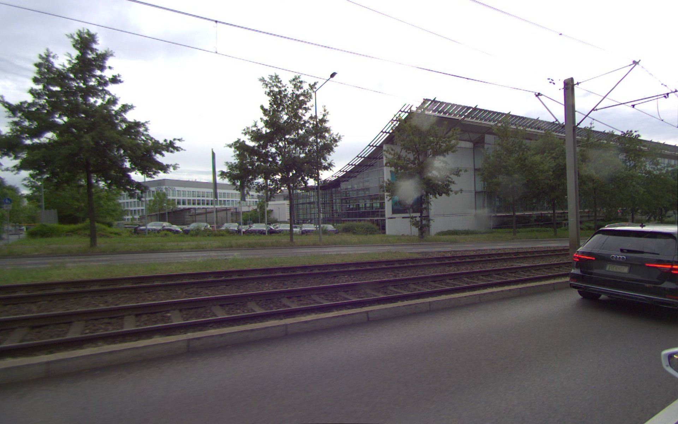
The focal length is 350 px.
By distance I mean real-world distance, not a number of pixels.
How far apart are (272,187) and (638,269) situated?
930 inches

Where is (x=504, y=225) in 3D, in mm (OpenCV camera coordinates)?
(23511, 1507, 50074)

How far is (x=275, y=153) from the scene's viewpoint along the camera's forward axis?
2457 centimetres

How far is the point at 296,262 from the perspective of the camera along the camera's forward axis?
39.0 feet

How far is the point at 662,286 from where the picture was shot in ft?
14.8

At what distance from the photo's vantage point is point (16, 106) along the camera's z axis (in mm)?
17205

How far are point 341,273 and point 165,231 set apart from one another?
25.9 m

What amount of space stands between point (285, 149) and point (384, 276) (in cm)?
1449

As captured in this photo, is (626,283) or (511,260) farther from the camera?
(511,260)

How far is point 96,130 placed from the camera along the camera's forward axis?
1713 cm

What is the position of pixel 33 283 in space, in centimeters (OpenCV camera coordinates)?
(-688, 148, 775)

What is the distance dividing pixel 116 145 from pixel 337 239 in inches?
595

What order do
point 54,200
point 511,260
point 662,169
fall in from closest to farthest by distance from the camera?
1. point 511,260
2. point 54,200
3. point 662,169

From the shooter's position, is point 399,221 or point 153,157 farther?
point 399,221

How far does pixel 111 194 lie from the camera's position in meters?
38.4

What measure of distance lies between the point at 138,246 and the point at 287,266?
13940 millimetres

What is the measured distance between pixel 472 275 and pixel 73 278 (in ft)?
32.9

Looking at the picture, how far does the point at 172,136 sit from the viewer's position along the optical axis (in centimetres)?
2123

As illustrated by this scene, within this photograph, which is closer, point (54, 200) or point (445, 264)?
point (445, 264)

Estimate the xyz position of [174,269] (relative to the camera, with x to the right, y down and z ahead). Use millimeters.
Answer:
(-4839, 1535, 10091)

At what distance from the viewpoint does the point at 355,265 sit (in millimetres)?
11835

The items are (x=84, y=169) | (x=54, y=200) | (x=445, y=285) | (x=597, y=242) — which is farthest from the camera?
(x=54, y=200)

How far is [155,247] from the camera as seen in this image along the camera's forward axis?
20273mm
